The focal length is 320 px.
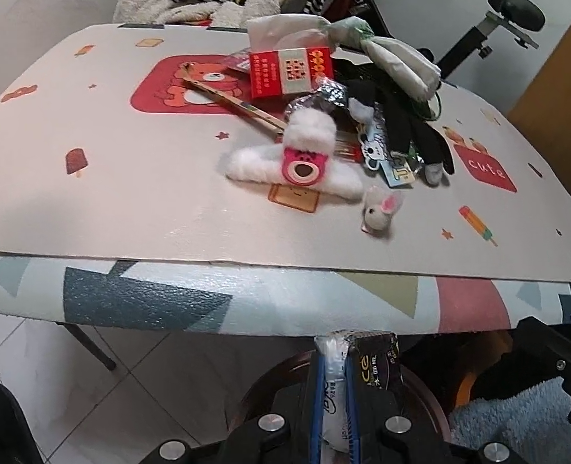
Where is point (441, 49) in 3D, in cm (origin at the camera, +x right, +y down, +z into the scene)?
(61.1, -80.4, 109.5)

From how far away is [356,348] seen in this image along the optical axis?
0.121 meters

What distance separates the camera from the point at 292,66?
0.314m

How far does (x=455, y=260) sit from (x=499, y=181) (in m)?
0.204

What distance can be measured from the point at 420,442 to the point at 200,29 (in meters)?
0.655

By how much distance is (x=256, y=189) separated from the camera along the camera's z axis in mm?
252

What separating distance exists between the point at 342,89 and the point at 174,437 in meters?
0.638

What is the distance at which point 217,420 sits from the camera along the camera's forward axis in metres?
0.550

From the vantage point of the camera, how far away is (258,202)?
0.243 metres

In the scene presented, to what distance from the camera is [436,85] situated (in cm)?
28.8

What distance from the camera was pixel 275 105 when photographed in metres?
0.342

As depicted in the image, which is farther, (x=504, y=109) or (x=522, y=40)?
(x=504, y=109)

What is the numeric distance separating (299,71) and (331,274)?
22.5 cm

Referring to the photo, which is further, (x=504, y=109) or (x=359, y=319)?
(x=504, y=109)

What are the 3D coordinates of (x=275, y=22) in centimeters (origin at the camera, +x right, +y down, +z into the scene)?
(-2.0, -23.8, 31.0)

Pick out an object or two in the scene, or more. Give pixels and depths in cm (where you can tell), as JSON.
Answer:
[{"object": "brown bin", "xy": [418, 401], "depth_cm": 32.5}, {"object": "exercise bike", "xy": [507, 19]}, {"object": "dark snack wrapper", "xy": [377, 361], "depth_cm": 12.4}, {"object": "table", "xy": [72, 223], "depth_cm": 20.2}]

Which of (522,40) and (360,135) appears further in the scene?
(522,40)

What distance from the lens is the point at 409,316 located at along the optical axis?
0.212 m
